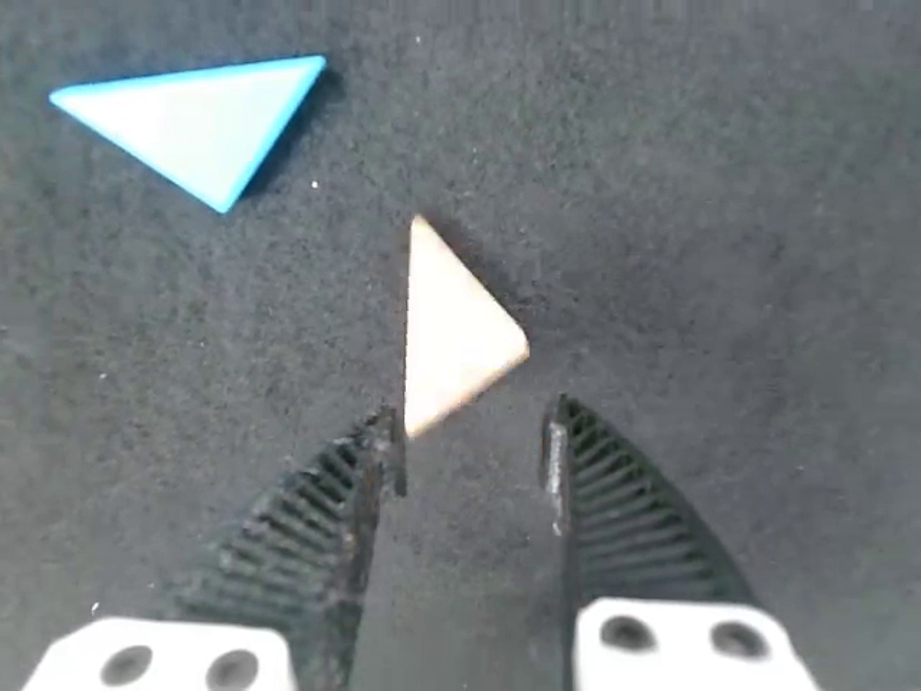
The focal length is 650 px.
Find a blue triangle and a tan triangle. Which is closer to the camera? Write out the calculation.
Blue triangle: pixel (194, 117), depth ≈ 12.1 cm
Tan triangle: pixel (454, 331), depth ≈ 14.1 cm
Comparison: 12.1 < 14.1
Closer: blue triangle
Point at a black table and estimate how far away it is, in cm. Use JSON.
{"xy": [720, 173], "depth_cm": 13.8}
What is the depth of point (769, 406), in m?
0.16
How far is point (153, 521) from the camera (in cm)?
16.4
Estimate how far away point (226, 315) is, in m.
0.14
